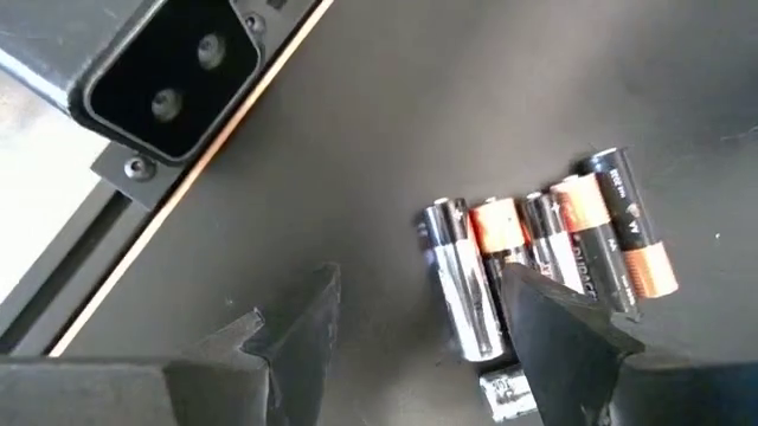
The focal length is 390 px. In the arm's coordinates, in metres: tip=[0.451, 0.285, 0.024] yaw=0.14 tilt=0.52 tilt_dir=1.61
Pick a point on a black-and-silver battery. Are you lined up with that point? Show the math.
Black-and-silver battery: at (553, 262)
Going straight down, the gripper lands at: (412, 282)
Offset right in the image ≈ 0.039 m
Offset up in the image ≈ 0.007 m
Image right, in the arm's axes = (cos(yaw), sin(yaw)) = (cos(0.14), sin(0.14)) = (0.990, 0.140)
Image up, in the arm's axes = (-sin(yaw), cos(yaw)) = (-0.140, 0.990)
Move = offset right · image right + offset up · image up = 0.039 · (0.990, 0.140) + 0.007 · (-0.140, 0.990) = (0.038, 0.012) m
Goal = tip + move = (0.451, 0.285) + (0.038, 0.012) = (0.489, 0.297) m
Distance to move = √(0.038² + 0.012²) = 0.040 m
Lined up (within 0.02 m)? 0.040 ≥ 0.02, so no
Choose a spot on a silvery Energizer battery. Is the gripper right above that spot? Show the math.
Silvery Energizer battery: at (471, 311)
Going straight down, the gripper lands at: (412, 282)
Offset right in the image ≈ 0.015 m
Offset up in the image ≈ -0.008 m
Image right, in the arm's axes = (cos(yaw), sin(yaw)) = (cos(0.14), sin(0.14)) = (0.990, 0.140)
Image up, in the arm's axes = (-sin(yaw), cos(yaw)) = (-0.140, 0.990)
Move = offset right · image right + offset up · image up = 0.015 · (0.990, 0.140) + (-0.008) · (-0.140, 0.990) = (0.016, -0.006) m
Goal = tip + move = (0.451, 0.285) + (0.016, -0.006) = (0.467, 0.279) m
Distance to move = √(0.016² + (-0.006)²) = 0.017 m
Lined up (within 0.02 m)? 0.017 < 0.02, so yes
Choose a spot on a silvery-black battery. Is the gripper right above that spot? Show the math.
Silvery-black battery: at (503, 385)
Going straight down, the gripper lands at: (412, 282)
Offset right in the image ≈ 0.025 m
Offset up in the image ≈ -0.029 m
Image right, in the arm's axes = (cos(yaw), sin(yaw)) = (cos(0.14), sin(0.14)) = (0.990, 0.140)
Image up, in the arm's axes = (-sin(yaw), cos(yaw)) = (-0.140, 0.990)
Move = offset right · image right + offset up · image up = 0.025 · (0.990, 0.140) + (-0.029) · (-0.140, 0.990) = (0.029, -0.025) m
Goal = tip + move = (0.451, 0.285) + (0.029, -0.025) = (0.480, 0.260) m
Distance to move = √(0.029² + (-0.025)²) = 0.038 m
Lined up (within 0.02 m)? 0.038 ≥ 0.02, so no
